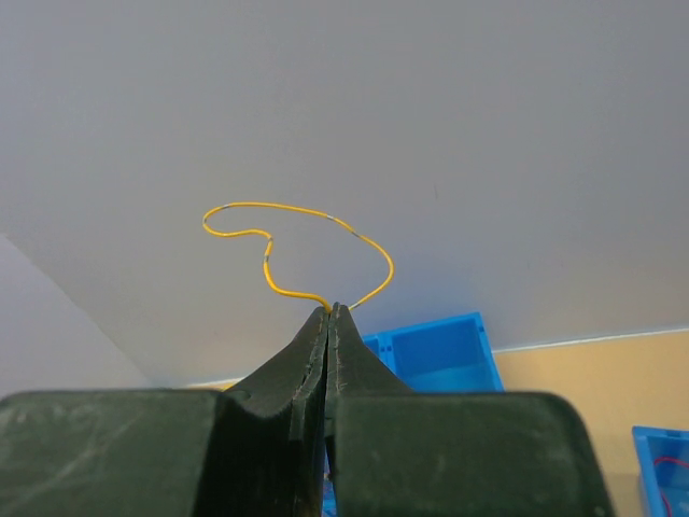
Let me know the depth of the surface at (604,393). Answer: 61.7cm
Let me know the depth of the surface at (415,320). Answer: 70.7cm
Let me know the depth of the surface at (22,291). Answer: 66.7cm
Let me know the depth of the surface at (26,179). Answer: 59.9cm
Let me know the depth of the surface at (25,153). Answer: 57.0cm
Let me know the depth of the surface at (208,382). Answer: 87.4cm
